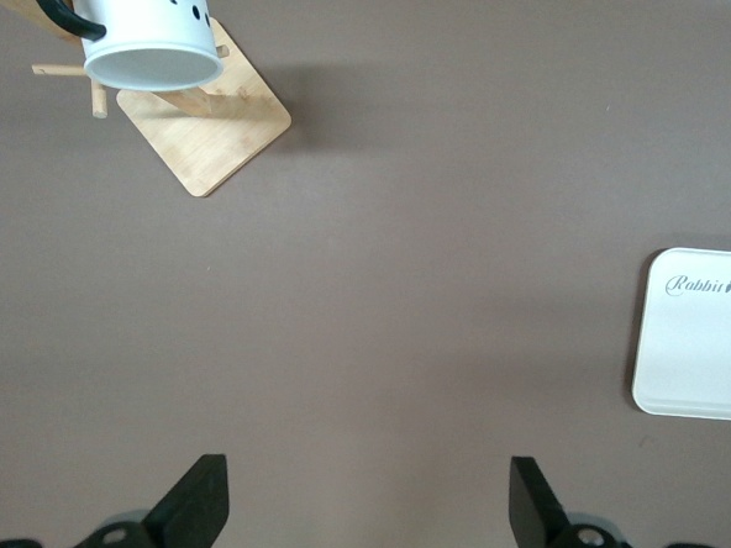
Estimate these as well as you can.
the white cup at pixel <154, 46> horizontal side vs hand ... left
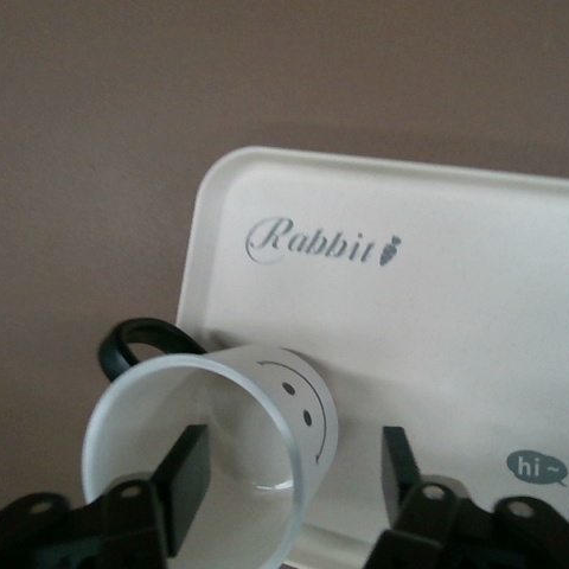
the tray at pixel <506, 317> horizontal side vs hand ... right
